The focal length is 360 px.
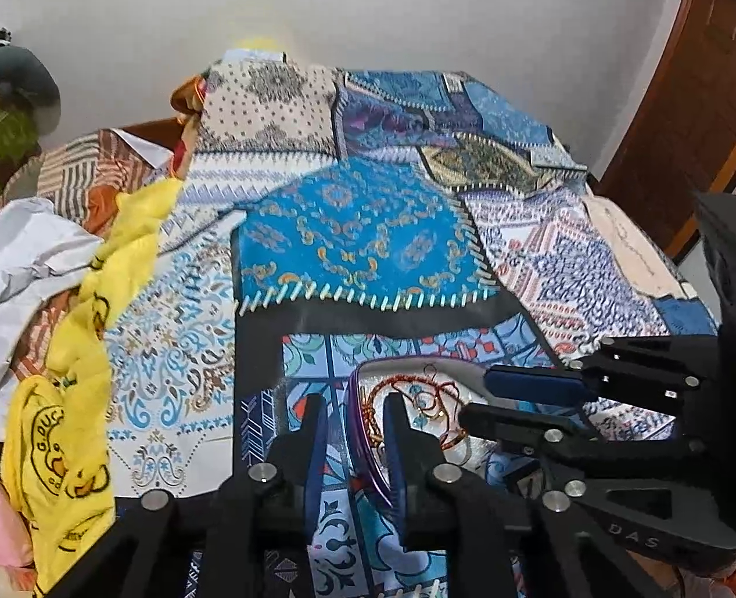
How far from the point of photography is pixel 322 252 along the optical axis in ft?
0.915

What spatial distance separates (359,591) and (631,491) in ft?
0.453

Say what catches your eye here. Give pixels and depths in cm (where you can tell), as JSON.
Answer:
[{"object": "blue patchwork bedspread", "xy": [356, 232], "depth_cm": 31.4}, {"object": "yellow duck-print cloth", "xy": [66, 441], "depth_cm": 25.2}, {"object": "wooden door", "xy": [705, 87]}]

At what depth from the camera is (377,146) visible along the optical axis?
583 millimetres

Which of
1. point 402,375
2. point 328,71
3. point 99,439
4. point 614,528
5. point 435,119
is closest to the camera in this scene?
point 614,528

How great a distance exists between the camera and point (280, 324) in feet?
0.756

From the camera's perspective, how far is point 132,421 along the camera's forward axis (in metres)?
0.205

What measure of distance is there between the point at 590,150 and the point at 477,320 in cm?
229.5

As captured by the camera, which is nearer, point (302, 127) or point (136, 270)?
point (136, 270)

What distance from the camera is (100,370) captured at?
0.927ft

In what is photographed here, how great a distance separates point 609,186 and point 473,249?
2.230m

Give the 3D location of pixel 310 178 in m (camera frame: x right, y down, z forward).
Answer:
(-0.057, -0.121, 0.340)

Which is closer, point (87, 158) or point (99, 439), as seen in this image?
point (99, 439)

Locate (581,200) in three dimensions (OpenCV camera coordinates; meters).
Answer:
(0.261, -0.123, 0.369)

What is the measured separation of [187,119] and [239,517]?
808mm

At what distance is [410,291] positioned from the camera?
288 mm

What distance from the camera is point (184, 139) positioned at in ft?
1.846

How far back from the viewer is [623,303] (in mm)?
262
